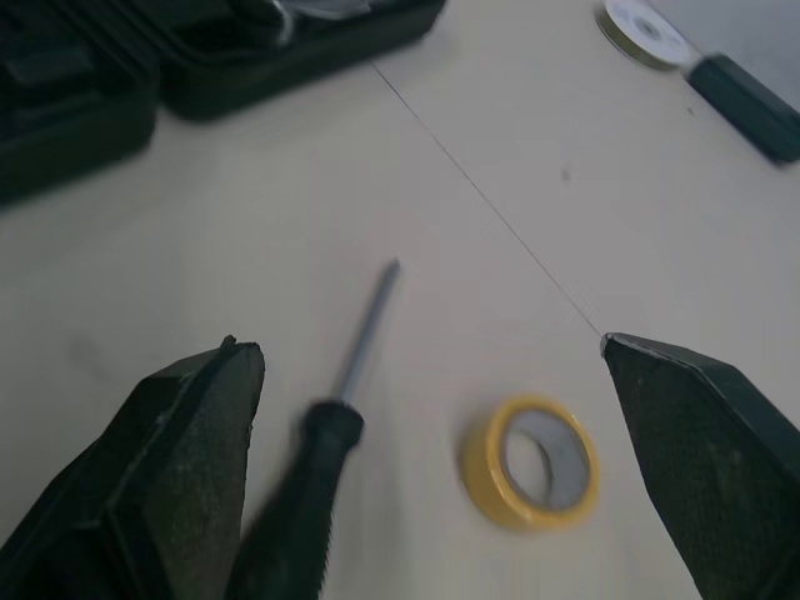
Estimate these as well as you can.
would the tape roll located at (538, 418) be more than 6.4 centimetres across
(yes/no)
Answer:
No.
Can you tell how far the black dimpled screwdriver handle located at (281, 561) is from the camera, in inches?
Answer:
5.1 inches.
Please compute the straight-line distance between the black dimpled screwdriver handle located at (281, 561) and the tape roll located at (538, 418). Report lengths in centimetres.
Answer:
10.3 centimetres.
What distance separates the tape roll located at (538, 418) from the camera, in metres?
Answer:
0.184 metres.
